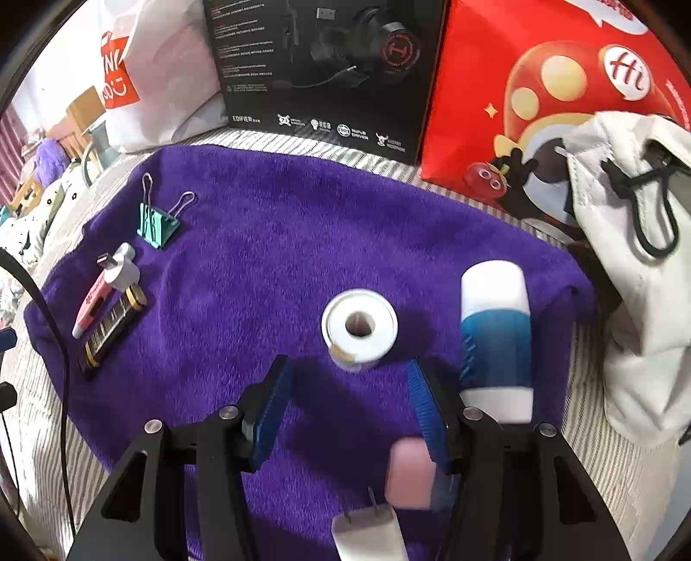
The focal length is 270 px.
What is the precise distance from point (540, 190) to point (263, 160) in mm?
186

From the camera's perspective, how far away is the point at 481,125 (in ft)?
0.417

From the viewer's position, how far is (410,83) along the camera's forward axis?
0.138 meters

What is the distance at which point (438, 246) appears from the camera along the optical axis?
0.142 m

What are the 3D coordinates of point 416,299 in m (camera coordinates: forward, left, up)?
(0.140, -0.035, -0.003)

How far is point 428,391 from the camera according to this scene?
8.8cm

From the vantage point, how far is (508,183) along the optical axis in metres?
0.147

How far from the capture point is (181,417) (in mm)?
109

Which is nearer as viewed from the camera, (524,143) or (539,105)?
(539,105)

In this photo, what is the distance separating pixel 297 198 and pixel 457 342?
128mm

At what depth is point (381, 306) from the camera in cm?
10.7

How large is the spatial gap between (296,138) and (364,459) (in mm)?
258

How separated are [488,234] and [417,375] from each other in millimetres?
84

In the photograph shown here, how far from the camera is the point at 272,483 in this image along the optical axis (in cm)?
9.8

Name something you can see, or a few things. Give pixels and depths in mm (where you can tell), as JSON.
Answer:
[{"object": "white roll", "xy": [359, 329], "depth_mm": 110}, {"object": "blue-white tube", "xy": [496, 337], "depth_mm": 99}, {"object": "pink block", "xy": [410, 473], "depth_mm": 87}, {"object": "white plug", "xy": [367, 533]}]

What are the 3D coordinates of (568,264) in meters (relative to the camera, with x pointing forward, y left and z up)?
(0.110, -0.120, 0.016)

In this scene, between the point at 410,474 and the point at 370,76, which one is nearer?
the point at 410,474

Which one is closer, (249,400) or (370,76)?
(249,400)
